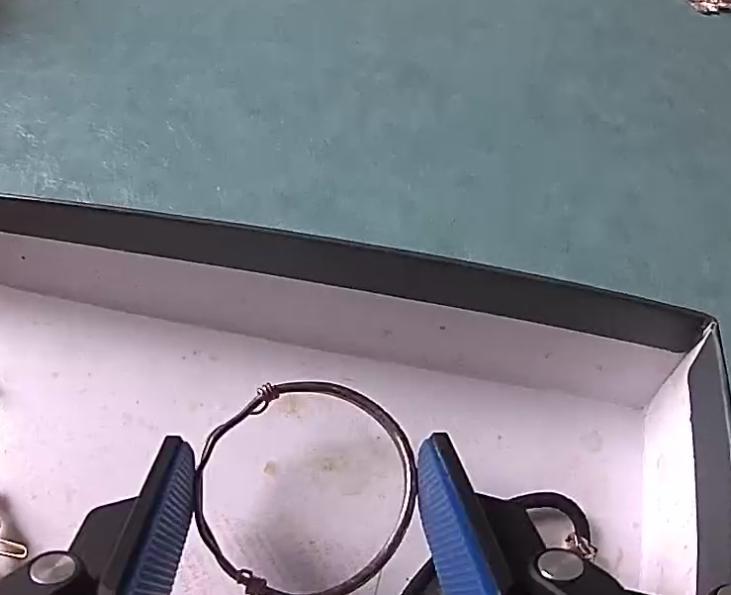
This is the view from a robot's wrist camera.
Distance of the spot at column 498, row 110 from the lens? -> 23.9 cm.
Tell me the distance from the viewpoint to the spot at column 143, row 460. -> 13.9 cm.
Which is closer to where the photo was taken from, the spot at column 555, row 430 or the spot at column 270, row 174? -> The spot at column 555, row 430.
